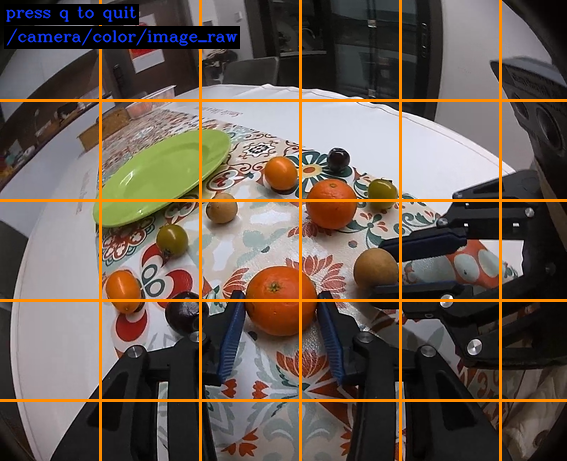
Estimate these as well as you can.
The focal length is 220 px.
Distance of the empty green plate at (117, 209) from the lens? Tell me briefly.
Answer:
Around 21.7 cm.
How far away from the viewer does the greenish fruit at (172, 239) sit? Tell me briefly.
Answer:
Approximately 15.8 cm.
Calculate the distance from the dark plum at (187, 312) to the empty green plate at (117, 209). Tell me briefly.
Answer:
Looks like 19.8 cm.
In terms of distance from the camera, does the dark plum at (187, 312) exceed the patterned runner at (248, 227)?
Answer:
No
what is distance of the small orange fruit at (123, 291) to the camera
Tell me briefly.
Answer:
Around 12.9 cm.
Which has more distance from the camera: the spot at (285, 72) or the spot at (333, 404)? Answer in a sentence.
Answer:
The spot at (285, 72) is the farther one.
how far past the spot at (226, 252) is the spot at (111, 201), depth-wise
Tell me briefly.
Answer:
About 6.3 cm further away.
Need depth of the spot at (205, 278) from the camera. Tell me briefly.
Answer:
Around 15.7 cm.
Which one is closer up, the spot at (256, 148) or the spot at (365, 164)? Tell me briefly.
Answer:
Should be the spot at (365, 164).
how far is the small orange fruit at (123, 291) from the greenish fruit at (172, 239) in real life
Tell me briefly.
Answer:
Roughly 5.8 cm in a straight line.
